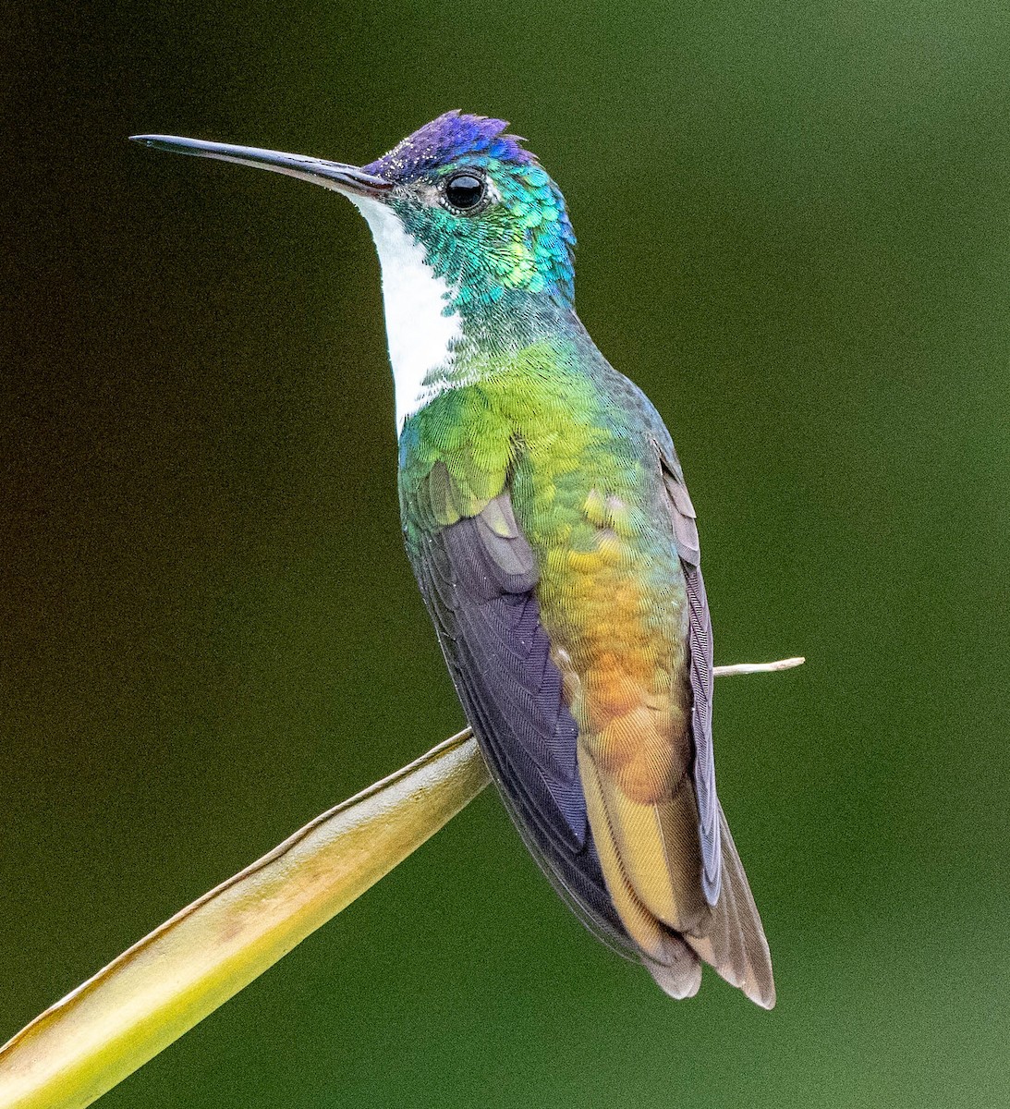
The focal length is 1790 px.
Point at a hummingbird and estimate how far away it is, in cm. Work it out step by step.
Pixel: (553, 543)
Opposite edges: (412, 138), (692, 989)
Span in the image = √((692 − 412)² + (989 − 138)²) = 896 px
Physical span ≈ 7.2 cm
Distance = focal length × physical span ÷ span in the image = 1790 × 7.2 ÷ 896 = 14.4 cm
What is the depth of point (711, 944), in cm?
12.8
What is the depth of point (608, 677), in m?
0.138
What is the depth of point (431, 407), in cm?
15.4
